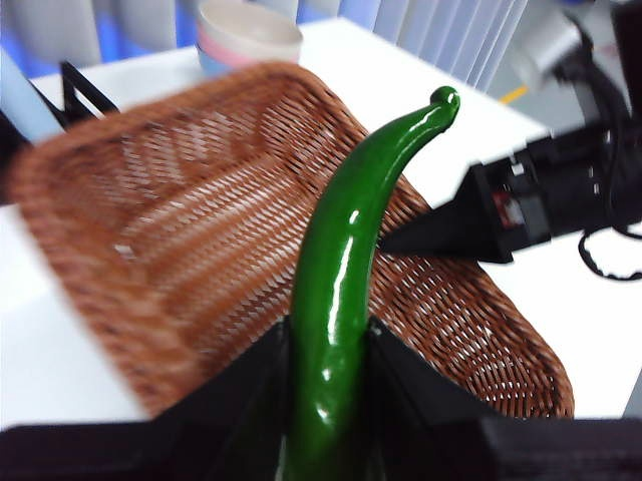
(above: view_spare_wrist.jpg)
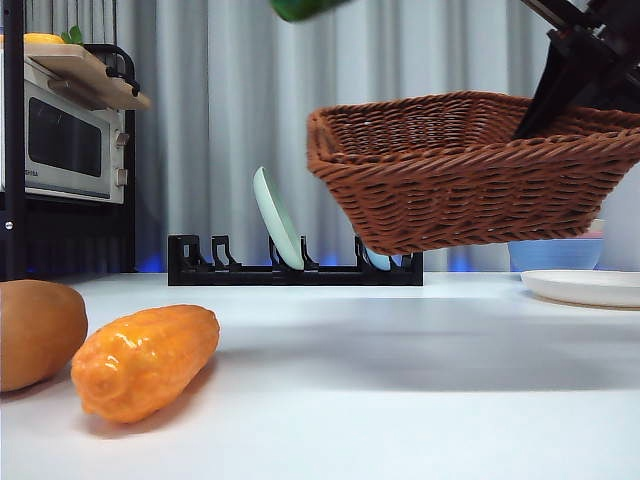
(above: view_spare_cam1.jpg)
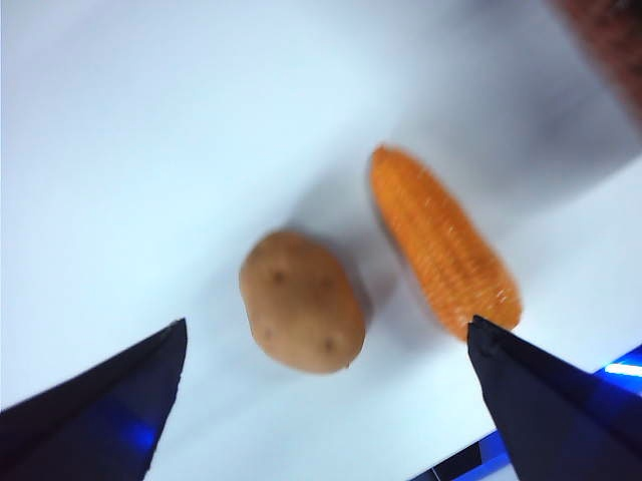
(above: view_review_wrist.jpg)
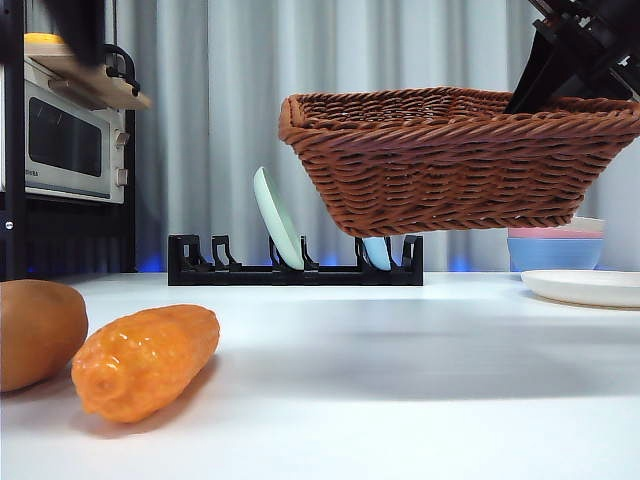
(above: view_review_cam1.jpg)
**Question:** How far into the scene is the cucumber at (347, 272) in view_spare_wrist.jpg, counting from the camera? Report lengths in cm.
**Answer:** 12

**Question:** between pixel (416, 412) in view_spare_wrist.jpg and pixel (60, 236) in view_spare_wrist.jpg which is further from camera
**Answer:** pixel (60, 236) in view_spare_wrist.jpg

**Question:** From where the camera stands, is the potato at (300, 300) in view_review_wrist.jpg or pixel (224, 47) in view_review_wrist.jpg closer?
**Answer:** potato at (300, 300) in view_review_wrist.jpg

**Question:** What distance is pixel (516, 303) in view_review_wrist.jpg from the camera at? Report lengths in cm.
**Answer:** 24

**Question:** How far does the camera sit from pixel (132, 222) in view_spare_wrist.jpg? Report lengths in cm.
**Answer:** 31

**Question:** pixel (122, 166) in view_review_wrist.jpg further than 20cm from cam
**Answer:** yes

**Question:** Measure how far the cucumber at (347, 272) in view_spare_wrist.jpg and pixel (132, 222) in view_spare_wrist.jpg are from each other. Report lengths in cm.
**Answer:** 24

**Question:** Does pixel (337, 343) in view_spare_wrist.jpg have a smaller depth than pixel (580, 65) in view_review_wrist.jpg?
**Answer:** yes

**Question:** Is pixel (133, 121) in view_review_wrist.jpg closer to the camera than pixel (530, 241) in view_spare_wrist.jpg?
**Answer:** no

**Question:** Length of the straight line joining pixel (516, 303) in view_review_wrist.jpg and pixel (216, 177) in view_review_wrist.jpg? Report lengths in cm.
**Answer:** 23

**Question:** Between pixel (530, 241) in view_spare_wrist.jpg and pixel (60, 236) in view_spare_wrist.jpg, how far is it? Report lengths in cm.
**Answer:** 26

